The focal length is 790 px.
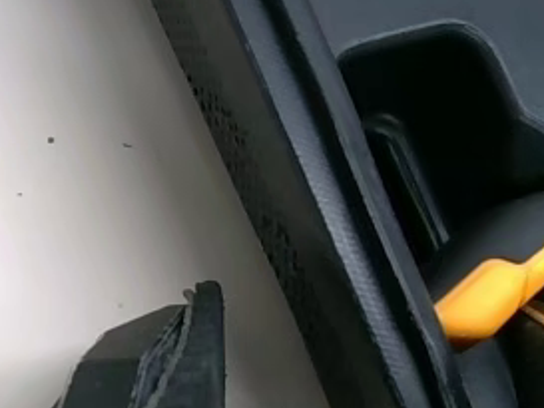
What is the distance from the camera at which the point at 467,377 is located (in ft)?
0.279

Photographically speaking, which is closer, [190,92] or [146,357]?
[146,357]

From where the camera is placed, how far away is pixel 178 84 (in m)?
0.116

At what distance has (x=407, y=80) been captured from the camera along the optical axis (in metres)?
0.101

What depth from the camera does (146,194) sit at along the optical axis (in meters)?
0.109

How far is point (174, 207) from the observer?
0.109 m

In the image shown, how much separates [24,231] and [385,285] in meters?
0.050

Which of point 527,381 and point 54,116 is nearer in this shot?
point 527,381

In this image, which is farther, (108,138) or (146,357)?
(108,138)

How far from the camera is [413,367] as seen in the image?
0.077m

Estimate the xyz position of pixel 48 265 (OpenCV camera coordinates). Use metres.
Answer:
(-0.029, 0.008, 0.102)

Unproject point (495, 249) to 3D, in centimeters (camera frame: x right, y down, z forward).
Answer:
(2.6, 0.5, 8.8)

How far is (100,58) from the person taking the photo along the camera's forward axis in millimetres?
114

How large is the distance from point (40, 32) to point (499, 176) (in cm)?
6.6

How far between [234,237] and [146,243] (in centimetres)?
1.2

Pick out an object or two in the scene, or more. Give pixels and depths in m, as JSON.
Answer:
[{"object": "case wall", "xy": [279, 156], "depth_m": 0.083}]

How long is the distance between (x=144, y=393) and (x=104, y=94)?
0.055m

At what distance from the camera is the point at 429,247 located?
104 millimetres
